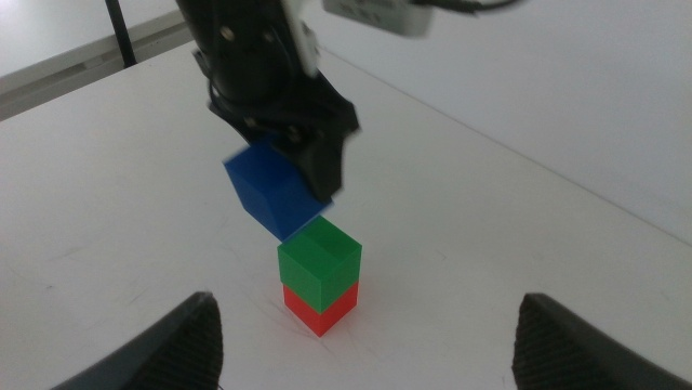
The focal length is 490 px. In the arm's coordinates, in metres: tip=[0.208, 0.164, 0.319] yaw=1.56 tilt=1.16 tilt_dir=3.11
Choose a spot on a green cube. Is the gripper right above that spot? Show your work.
Green cube: at (320, 252)
Where the gripper would land: below the picture
Gap right in the picture ≈ -0.016 m
Gap up in the picture ≈ 0.194 m
Picture right, in the arm's axes = (cos(yaw), sin(yaw)) = (cos(1.56), sin(1.56)) = (0.011, 1.000)
Picture up, in the arm's axes = (-sin(yaw), cos(yaw)) = (-1.000, 0.011)
Move = gap right × picture right + gap up × picture up = -0.016 × (0.011, 1.000) + 0.194 × (-1.000, 0.011) = (-0.194, -0.014) m
New position = tip + move = (0.208, 0.164) + (-0.194, -0.014) = (0.014, 0.150) m
Length of the move = √((-0.194)² + (-0.014)²) = 0.195 m
Lined up (within 0.02 m)? 0.195 ≥ 0.02, so no
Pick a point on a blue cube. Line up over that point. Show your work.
Blue cube: at (277, 199)
Where the gripper would land: below the picture
Gap right in the picture ≈ -0.046 m
Gap up in the picture ≈ 0.171 m
Picture right, in the arm's axes = (cos(yaw), sin(yaw)) = (cos(1.56), sin(1.56)) = (0.011, 1.000)
Picture up, in the arm's axes = (-sin(yaw), cos(yaw)) = (-1.000, 0.011)
Move = gap right × picture right + gap up × picture up = -0.046 × (0.011, 1.000) + 0.171 × (-1.000, 0.011) = (-0.172, -0.044) m
New position = tip + move = (0.208, 0.164) + (-0.172, -0.044) = (0.036, 0.120) m
Length of the move = √((-0.172)² + (-0.044)²) = 0.178 m
Lined up before the move (within 0.02 m)? 0.178 ≥ 0.02, so no
